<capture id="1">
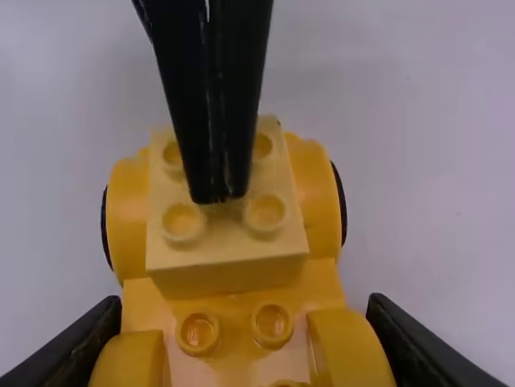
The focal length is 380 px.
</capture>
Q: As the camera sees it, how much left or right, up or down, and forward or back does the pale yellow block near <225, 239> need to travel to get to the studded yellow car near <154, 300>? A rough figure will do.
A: 17 mm left, 16 mm down, 11 mm forward.
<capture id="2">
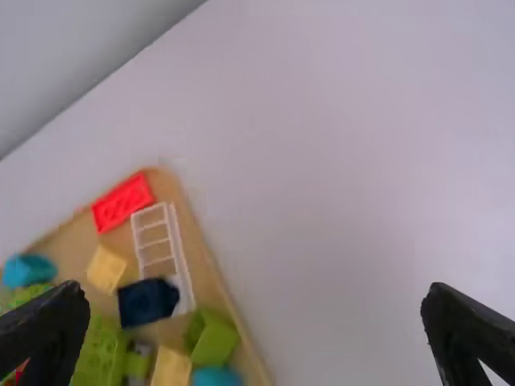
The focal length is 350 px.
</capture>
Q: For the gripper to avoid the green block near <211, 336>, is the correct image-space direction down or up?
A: Up.
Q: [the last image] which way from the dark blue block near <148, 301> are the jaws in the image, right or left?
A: Right.
